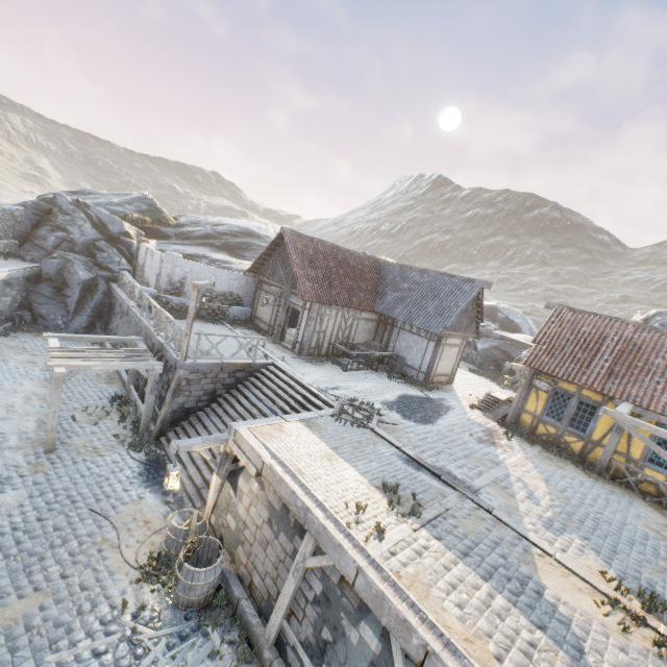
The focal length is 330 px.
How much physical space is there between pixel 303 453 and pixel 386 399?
6313mm

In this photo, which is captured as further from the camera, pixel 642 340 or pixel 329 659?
pixel 642 340

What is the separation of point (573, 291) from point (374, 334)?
74.2 m

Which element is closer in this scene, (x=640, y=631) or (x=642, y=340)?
(x=640, y=631)

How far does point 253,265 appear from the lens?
19.1 metres

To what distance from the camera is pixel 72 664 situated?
6.08 metres

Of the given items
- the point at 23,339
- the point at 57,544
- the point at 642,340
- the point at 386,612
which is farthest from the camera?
the point at 23,339

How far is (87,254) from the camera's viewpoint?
22.2 m

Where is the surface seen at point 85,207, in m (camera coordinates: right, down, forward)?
(-17.55, -8.90, 23.64)

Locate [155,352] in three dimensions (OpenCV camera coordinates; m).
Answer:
(-7.63, 0.83, 14.31)

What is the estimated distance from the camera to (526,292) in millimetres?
71750

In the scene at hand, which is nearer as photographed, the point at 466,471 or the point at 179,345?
the point at 466,471

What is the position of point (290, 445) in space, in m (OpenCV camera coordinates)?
(-1.16, 3.00, 8.93)

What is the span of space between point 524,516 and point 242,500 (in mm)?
7267

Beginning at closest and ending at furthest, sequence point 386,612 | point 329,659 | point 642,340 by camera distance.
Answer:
point 386,612 < point 329,659 < point 642,340

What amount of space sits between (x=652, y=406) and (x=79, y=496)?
1842 centimetres

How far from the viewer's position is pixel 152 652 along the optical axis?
21.4 ft

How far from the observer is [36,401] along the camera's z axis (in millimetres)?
13180

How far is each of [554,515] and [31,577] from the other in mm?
12651

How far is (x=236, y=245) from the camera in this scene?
106 ft

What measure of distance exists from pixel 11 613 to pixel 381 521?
7.52 m

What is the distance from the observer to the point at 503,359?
88.2 ft

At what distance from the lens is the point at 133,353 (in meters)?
12.4
